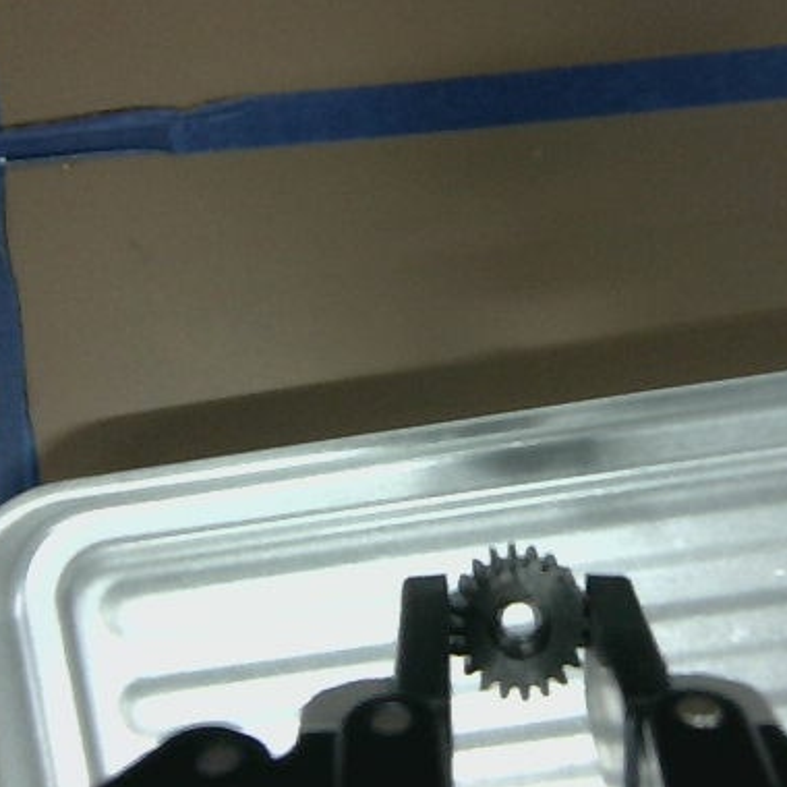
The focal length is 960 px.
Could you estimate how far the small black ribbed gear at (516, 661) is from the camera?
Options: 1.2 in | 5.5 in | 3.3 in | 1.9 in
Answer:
5.5 in
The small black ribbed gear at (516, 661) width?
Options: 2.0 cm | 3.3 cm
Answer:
2.0 cm
